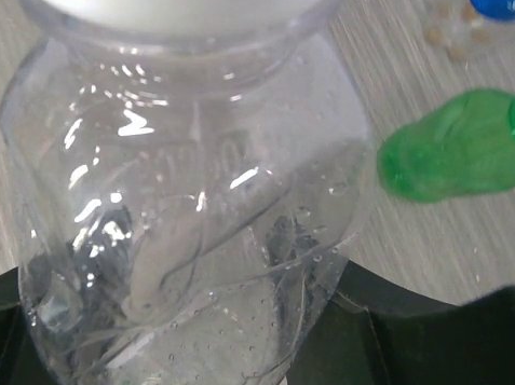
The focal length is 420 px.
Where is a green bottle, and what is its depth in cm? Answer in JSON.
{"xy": [480, 145], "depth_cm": 21.8}
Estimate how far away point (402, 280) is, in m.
0.33
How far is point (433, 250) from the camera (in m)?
0.33
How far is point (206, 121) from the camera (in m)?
0.33
